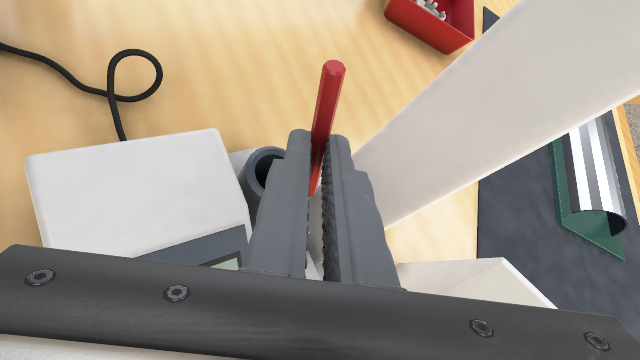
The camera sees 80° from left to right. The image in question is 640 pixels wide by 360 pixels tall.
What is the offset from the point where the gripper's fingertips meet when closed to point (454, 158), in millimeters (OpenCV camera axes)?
(81, 2, 18)

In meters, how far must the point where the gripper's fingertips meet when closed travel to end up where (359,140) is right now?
0.302

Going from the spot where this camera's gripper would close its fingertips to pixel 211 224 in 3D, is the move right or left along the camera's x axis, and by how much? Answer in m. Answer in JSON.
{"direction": "left", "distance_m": 0.080}

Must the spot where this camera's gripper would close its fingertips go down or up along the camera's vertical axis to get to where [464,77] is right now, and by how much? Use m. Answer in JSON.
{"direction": "up", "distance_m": 0.041}

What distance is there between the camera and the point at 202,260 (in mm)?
283

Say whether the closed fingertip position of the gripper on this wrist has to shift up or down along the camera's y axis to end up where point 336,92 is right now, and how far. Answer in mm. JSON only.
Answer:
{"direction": "up", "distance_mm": 23}

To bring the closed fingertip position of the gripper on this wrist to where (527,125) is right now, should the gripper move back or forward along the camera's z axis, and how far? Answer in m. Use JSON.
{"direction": "back", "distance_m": 0.020}

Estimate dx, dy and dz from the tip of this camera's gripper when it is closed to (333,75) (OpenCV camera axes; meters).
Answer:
(0.007, -0.028, -0.050)

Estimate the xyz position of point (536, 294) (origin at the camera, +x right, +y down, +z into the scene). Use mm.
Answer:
(163, 86, 287)

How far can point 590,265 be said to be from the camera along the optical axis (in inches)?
23.92

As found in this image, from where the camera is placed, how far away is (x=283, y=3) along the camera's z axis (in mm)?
550

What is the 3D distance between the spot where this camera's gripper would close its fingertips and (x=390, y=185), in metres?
0.087

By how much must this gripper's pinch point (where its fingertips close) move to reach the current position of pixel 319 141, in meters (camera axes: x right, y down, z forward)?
(0.002, -0.005, -0.014)

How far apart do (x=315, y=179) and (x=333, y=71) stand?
0.080 metres

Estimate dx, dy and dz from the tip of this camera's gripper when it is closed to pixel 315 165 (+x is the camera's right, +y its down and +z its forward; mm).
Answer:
(-1, 7, 4)

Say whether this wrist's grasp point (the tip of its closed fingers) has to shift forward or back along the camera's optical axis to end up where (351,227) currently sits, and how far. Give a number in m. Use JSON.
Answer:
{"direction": "back", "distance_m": 0.088}

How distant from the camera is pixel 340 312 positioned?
72 mm

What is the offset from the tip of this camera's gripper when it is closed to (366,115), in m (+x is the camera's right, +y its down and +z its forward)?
(0.066, -0.075, 0.321)
